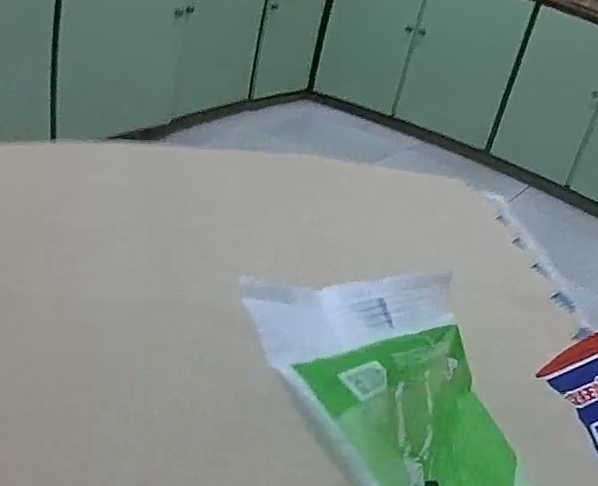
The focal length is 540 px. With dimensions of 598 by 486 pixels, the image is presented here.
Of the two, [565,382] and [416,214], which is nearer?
[565,382]

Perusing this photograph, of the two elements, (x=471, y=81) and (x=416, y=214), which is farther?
(x=471, y=81)

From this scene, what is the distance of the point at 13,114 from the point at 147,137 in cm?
58.5

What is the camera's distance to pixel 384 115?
95.78 inches

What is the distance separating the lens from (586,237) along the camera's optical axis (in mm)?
1758

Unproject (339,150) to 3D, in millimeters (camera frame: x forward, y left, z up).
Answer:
(2096, -147, 365)

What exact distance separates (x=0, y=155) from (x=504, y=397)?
447 mm

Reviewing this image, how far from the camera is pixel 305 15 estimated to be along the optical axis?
2.344 metres

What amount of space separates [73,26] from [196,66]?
0.583m

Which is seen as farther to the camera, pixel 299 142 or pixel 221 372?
pixel 299 142

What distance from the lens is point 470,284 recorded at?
1.031ft

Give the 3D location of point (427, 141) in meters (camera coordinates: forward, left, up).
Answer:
(2.351, -0.554, 0.468)

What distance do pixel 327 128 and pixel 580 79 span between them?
1.067 metres

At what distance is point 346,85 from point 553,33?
992 millimetres

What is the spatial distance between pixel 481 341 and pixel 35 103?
1619 millimetres

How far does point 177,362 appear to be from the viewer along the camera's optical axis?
0.235 meters

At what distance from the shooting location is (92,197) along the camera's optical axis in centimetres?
36.6

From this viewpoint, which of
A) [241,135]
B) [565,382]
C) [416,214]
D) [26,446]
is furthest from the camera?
[241,135]

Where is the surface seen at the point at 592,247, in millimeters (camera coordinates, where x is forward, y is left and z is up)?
(1703, -1018, 21)

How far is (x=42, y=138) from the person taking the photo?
5.164 feet

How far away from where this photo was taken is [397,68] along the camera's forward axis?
231.8 centimetres

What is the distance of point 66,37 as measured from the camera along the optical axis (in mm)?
1480

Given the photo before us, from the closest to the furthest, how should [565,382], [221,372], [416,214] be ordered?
[565,382] → [221,372] → [416,214]
